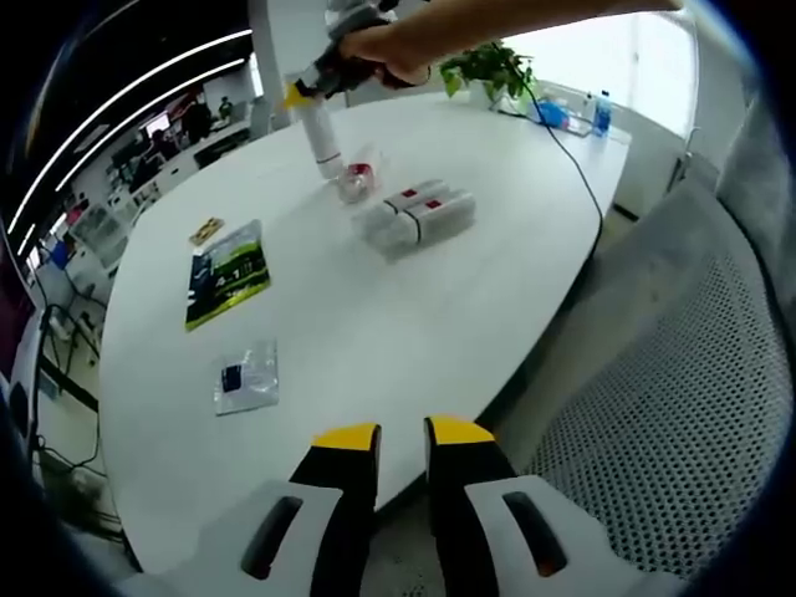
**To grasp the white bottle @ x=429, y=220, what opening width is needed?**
1.5 inches

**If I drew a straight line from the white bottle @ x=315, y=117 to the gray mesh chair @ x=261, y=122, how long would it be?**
74.0 inches

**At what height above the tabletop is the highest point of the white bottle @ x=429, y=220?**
1.2 inches

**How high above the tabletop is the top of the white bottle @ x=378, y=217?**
1.2 inches

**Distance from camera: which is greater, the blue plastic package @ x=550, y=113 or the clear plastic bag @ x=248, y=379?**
the blue plastic package

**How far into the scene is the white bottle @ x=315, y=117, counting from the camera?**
11.5 inches

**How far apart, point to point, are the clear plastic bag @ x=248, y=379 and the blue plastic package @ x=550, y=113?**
39.1 inches

